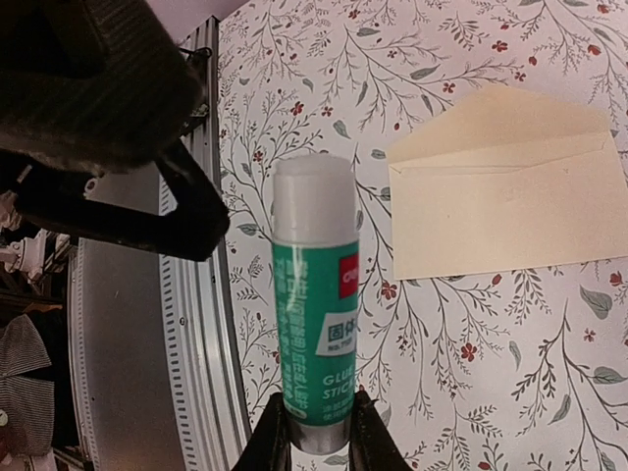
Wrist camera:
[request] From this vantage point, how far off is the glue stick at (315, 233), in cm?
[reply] 6.4 cm
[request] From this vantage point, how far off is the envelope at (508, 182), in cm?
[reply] 25.1 cm
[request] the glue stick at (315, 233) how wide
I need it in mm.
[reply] 17 mm
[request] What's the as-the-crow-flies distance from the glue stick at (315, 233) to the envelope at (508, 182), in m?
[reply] 0.253 m
